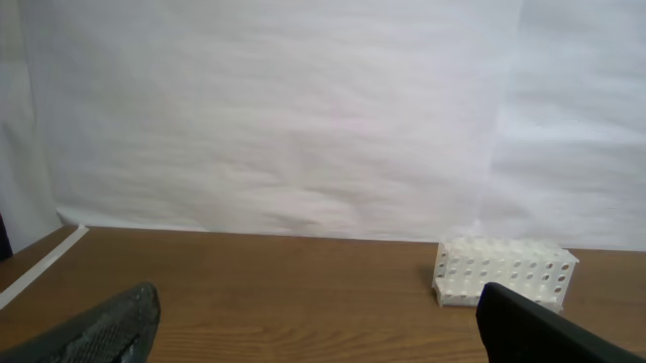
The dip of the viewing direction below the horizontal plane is 19 degrees.
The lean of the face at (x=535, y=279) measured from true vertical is 1 degree.
